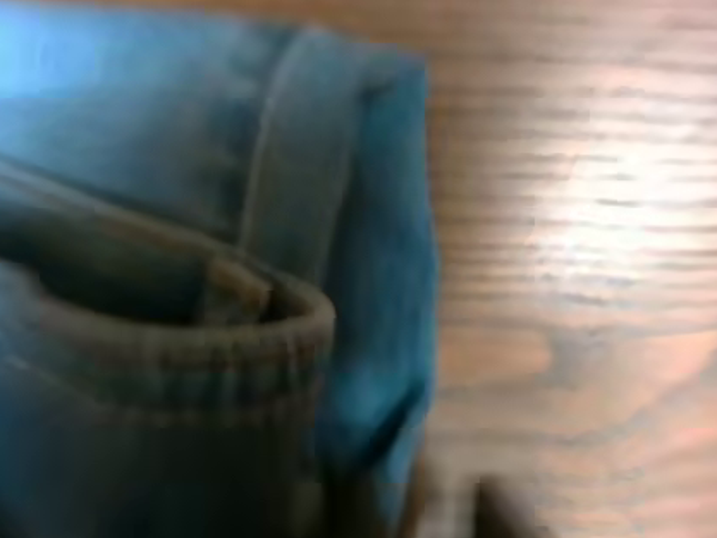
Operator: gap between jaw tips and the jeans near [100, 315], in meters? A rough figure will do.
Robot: 0.09
